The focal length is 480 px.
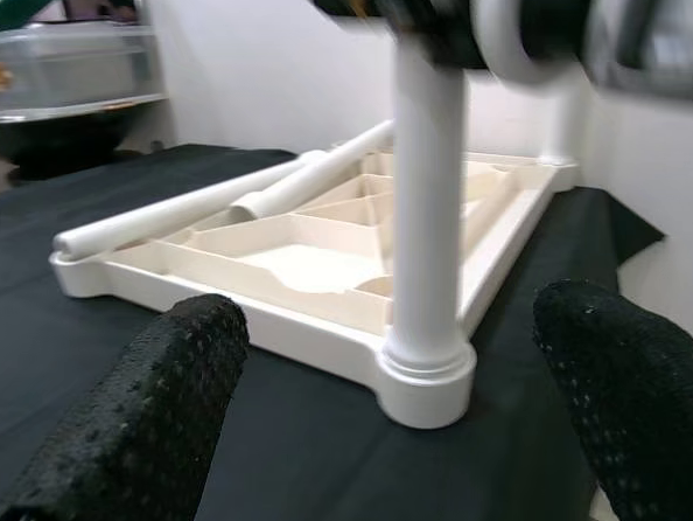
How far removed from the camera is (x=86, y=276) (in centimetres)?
40.4

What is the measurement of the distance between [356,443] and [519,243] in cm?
29.6

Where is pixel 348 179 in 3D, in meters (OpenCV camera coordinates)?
(0.002, -0.104, 0.615)

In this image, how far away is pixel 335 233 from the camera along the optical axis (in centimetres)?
46.1

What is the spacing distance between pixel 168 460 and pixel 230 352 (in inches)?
1.17

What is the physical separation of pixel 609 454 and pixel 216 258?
1.095ft

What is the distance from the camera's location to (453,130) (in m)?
0.215

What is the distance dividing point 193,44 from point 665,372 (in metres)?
0.953

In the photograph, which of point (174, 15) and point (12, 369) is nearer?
point (12, 369)

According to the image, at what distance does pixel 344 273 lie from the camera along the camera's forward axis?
16.51 inches

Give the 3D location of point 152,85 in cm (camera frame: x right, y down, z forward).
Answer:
(-37.6, -33.8, 93.1)

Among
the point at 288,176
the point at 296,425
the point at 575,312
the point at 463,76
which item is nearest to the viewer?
the point at 575,312

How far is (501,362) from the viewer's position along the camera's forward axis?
0.317 meters

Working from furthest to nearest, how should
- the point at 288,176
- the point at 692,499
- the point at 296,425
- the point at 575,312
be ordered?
the point at 288,176 > the point at 296,425 > the point at 575,312 > the point at 692,499

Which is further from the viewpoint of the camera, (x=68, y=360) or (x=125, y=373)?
(x=68, y=360)

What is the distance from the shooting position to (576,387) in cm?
8.2

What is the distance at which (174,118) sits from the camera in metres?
0.944

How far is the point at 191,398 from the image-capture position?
73 mm

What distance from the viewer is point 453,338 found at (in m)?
0.261

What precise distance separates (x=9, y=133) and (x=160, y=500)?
0.962 metres

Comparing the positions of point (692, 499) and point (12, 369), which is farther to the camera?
point (12, 369)

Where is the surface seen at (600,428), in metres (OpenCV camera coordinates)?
(0.041, 0.027, 0.075)

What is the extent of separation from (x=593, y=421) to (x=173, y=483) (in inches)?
2.60
